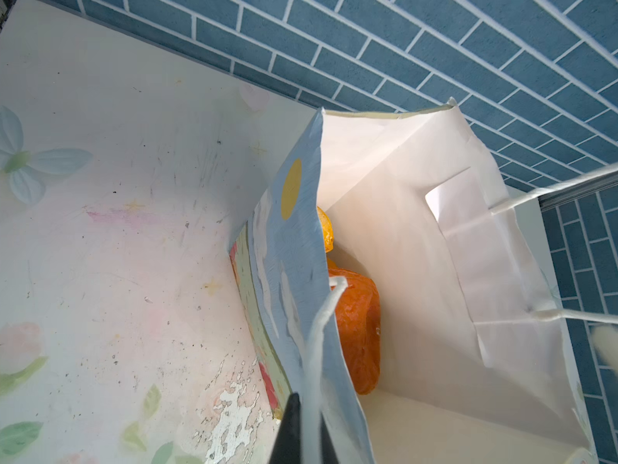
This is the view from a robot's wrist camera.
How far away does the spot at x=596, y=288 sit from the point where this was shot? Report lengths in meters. Around 0.657 m
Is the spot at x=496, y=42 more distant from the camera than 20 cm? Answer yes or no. Yes
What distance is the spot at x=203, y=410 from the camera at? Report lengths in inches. Around 11.5 in
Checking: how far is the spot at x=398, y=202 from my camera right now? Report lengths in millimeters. Around 225 mm
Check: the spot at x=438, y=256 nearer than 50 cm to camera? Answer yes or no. Yes
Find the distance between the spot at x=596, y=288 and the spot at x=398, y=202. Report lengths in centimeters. Around 78.2 cm
